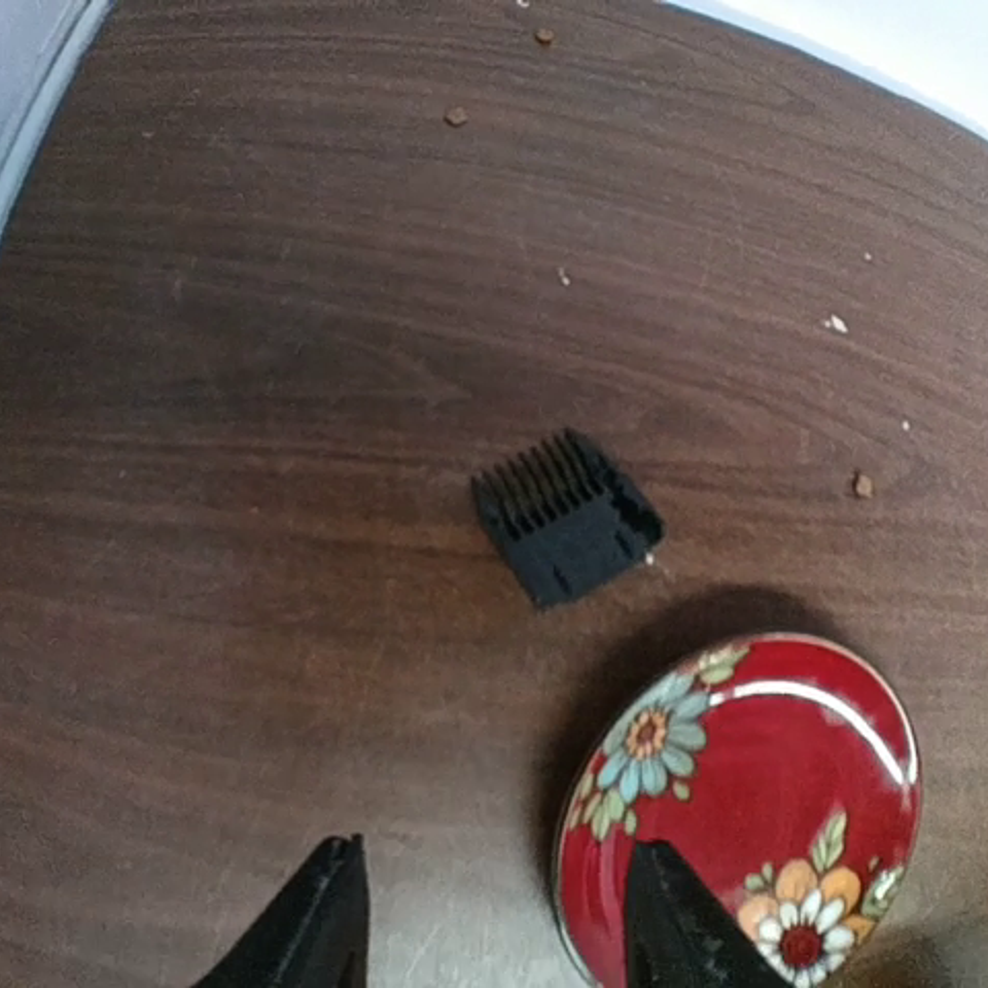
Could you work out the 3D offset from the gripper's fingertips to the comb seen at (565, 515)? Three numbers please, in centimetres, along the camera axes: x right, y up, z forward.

2.5, 5.3, 14.1

